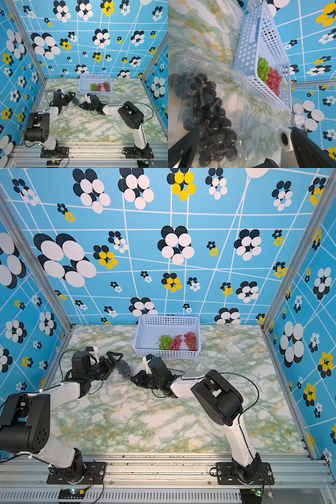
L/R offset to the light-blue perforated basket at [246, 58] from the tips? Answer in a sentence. With respect to the gripper tips, the lateral displacement of the light-blue perforated basket at [246, 58] is 1.0 centimetres right.
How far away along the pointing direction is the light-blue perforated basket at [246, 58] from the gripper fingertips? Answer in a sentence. Along the tool axis, the light-blue perforated basket at [246, 58] sits beyond the tool tip by 15.8 centimetres.
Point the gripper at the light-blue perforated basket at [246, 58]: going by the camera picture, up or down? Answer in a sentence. To aim directly at the light-blue perforated basket at [246, 58], the end effector must shift, in its own camera frame, up.
